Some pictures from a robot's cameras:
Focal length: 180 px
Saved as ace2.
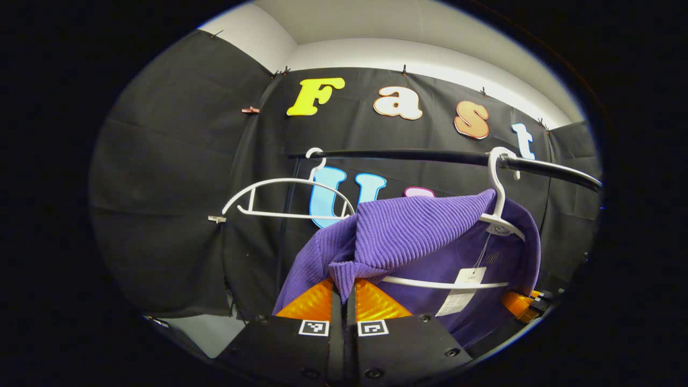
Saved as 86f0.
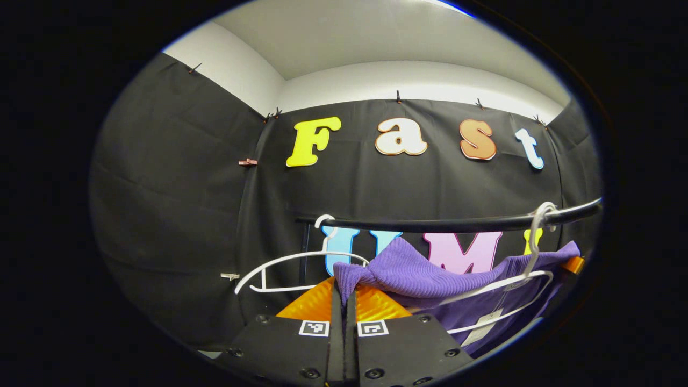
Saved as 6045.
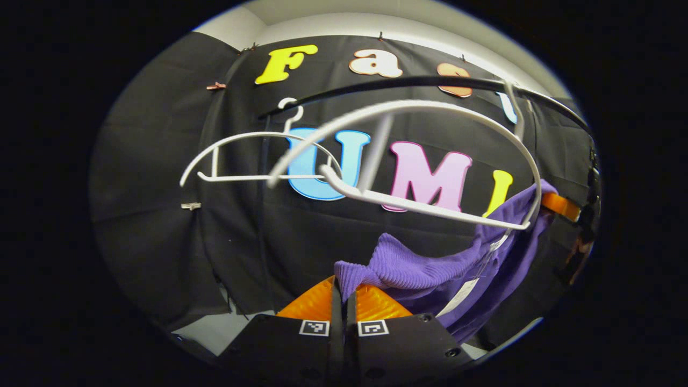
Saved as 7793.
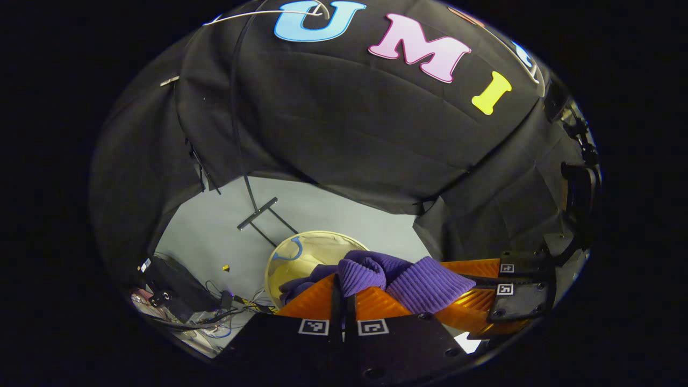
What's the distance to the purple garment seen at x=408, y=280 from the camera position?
11.2 cm from the camera.
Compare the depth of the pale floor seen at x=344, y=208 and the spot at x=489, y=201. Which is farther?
Looks like the pale floor seen at x=344, y=208.
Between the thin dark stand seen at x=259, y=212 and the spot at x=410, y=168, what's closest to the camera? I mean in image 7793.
The closer one is the spot at x=410, y=168.
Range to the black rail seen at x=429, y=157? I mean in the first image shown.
Close to 16.1 cm.
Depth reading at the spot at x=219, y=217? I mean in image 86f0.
70.5 cm.
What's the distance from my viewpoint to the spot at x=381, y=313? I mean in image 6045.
The camera is 8.0 cm from the spot at x=381, y=313.
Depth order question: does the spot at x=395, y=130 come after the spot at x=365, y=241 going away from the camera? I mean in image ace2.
yes
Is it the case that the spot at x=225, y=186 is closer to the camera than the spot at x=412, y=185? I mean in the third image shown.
no
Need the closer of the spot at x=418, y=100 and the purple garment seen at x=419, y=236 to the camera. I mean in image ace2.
The purple garment seen at x=419, y=236 is closer to the camera.
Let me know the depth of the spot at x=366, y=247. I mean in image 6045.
62.4 cm, roughly.
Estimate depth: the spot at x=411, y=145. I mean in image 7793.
The spot at x=411, y=145 sits about 56.6 cm away.
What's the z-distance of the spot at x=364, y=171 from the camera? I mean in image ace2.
The depth is 68.5 cm.
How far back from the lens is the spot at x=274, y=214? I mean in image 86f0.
Somewhere near 78.7 cm.
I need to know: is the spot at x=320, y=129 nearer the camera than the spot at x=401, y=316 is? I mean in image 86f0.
no
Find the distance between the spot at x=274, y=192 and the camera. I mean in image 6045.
About 64.5 cm.
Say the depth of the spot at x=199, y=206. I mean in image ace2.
Estimated at 64.6 cm.
